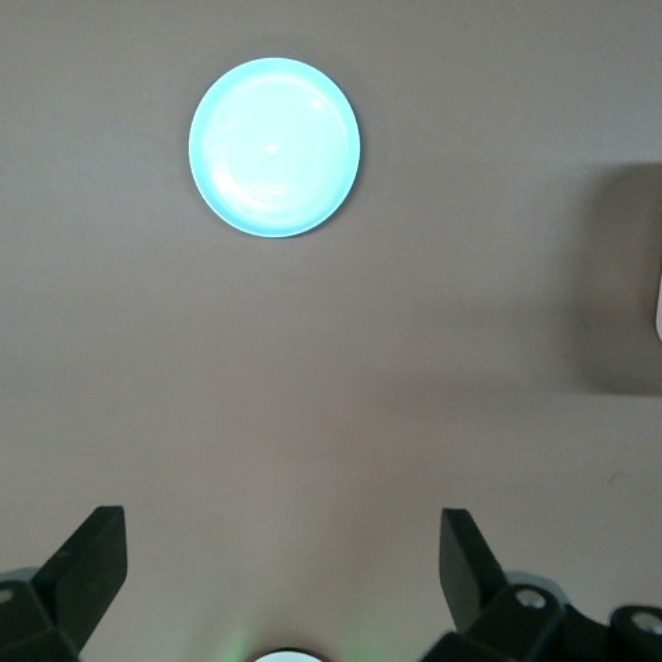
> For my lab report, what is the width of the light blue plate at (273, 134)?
18.3 centimeters
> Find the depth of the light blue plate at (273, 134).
58.0 centimeters
